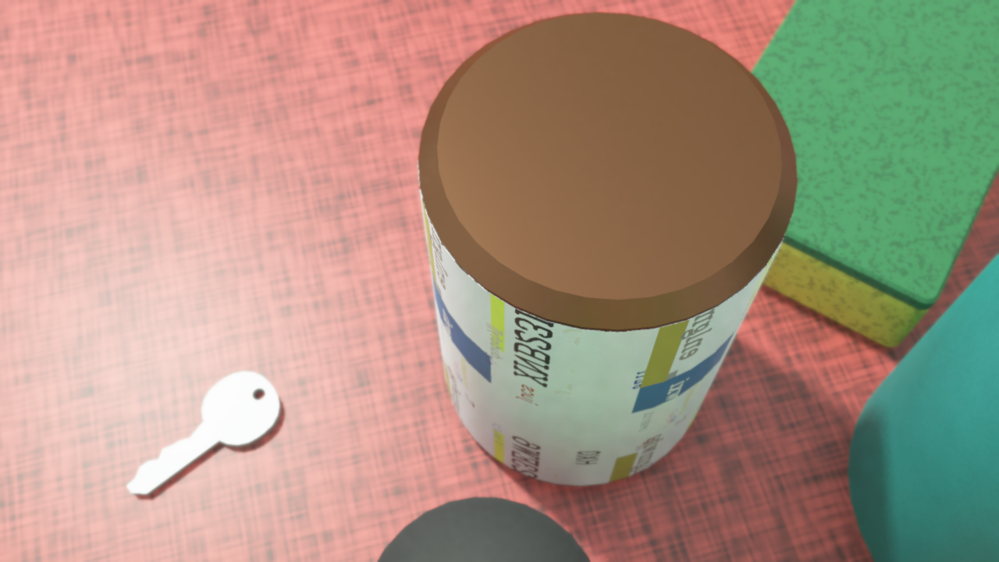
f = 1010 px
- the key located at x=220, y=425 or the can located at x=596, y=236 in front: the can
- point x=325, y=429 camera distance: 28 centimetres
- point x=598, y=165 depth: 19 centimetres
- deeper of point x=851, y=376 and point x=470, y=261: point x=851, y=376
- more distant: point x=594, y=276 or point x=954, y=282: point x=954, y=282
